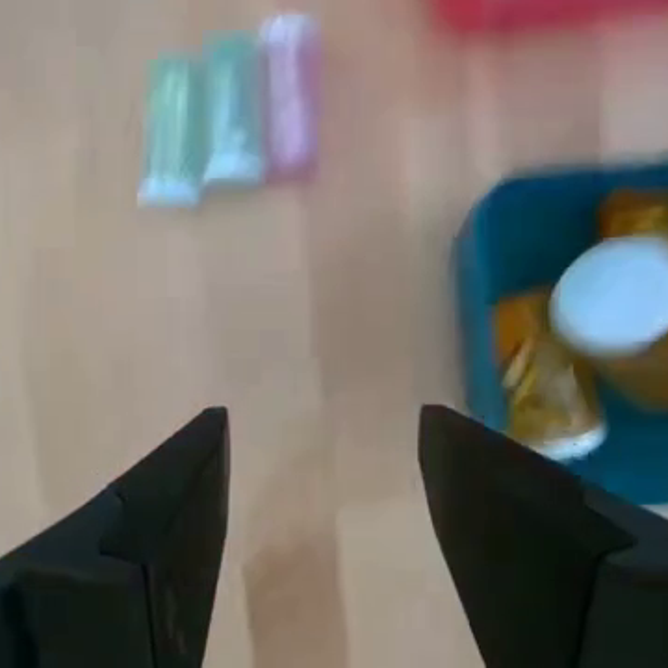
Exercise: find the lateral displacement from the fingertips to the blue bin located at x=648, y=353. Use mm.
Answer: Roughly 127 mm right for the blue bin located at x=648, y=353.
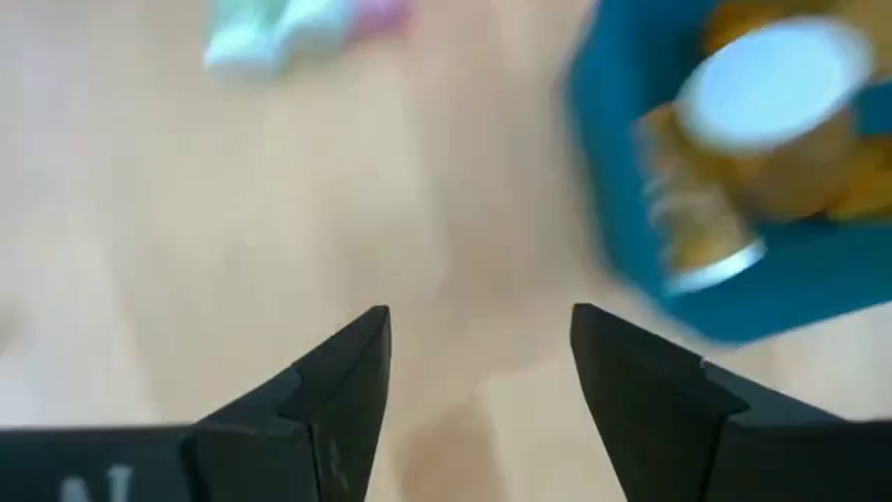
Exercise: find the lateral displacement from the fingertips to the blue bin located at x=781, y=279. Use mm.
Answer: Roughly 117 mm right for the blue bin located at x=781, y=279.
